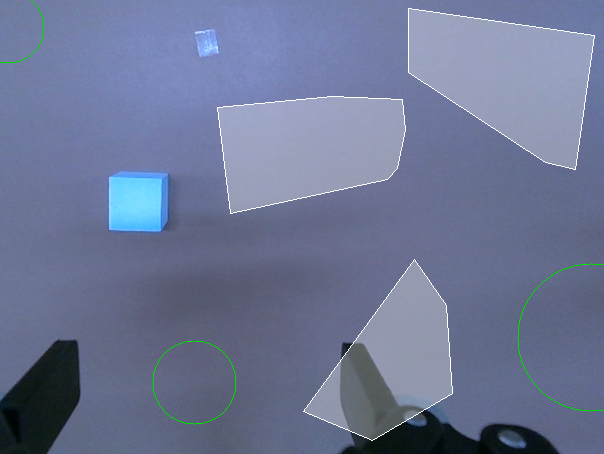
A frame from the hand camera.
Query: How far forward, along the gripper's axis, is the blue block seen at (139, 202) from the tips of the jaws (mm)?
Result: approx. 333mm
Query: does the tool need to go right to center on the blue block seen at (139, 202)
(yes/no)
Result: no
